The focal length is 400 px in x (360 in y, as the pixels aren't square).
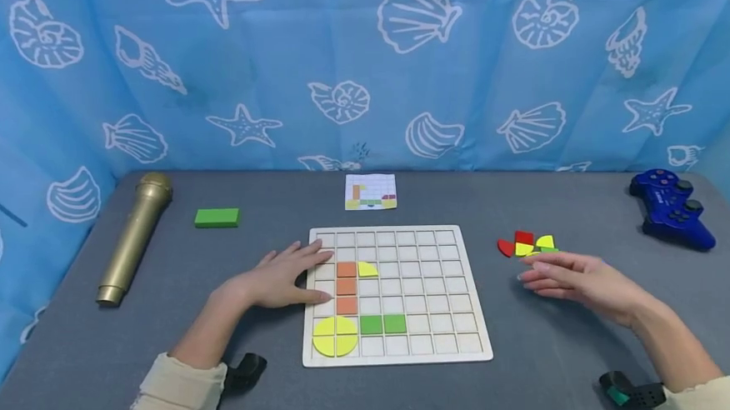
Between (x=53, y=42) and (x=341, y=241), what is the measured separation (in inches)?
18.06

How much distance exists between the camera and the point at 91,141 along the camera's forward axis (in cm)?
60.9

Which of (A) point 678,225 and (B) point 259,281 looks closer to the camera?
(B) point 259,281

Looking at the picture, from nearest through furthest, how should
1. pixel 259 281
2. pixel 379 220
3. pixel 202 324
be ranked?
pixel 202 324
pixel 259 281
pixel 379 220

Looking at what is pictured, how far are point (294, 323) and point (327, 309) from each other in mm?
45

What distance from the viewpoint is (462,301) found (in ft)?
1.644

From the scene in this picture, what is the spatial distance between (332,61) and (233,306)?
0.358 metres

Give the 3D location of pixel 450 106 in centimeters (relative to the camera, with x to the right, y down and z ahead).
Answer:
(12.4, -15.9, 58.8)

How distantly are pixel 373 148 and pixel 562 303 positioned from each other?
377 millimetres

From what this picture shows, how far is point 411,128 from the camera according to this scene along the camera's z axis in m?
0.618

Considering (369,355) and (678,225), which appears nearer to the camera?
(369,355)

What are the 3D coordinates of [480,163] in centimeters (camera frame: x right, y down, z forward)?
(19.6, -7.8, 67.7)

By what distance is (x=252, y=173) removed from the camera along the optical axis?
27.61 inches

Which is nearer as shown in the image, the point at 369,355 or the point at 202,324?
the point at 202,324

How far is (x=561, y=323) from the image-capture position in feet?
1.553

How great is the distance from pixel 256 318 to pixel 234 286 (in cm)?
8.7

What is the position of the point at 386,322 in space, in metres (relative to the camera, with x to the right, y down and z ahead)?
(0.027, 0.163, 0.481)

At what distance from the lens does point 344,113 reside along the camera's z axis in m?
0.594

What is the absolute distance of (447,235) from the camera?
582mm

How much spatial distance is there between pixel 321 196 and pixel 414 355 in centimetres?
31.6

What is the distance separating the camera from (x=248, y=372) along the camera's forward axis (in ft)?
1.374

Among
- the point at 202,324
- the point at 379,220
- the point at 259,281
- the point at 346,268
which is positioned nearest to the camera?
the point at 202,324

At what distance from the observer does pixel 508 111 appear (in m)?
0.592
